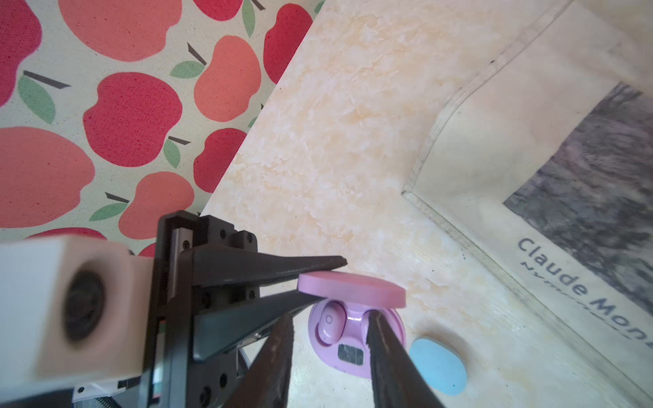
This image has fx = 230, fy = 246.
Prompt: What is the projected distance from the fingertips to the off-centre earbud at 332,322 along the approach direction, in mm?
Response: 19

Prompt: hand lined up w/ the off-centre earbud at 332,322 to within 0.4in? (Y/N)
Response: N

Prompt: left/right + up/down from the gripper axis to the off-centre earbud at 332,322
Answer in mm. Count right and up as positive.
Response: (1, -23)

